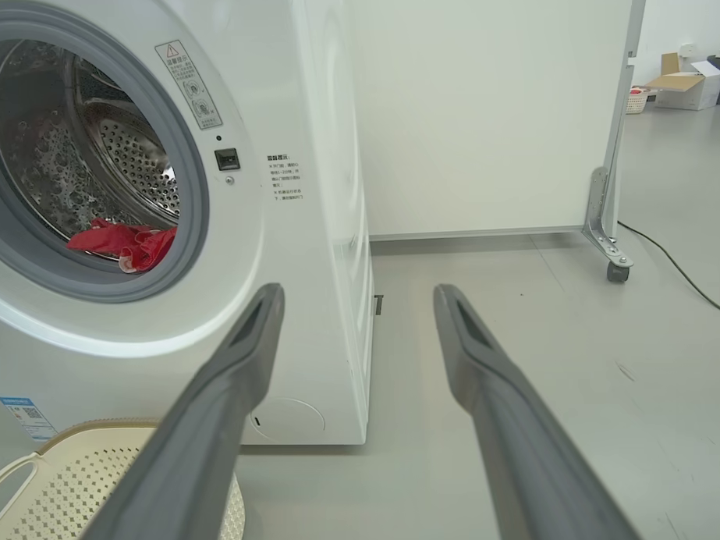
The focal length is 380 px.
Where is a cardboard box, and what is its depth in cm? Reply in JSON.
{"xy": [689, 87], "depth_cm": 222.4}
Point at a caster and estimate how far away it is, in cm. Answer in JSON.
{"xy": [615, 271], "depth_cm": 89.5}
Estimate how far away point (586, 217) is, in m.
0.991
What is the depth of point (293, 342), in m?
0.484
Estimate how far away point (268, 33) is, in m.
0.309
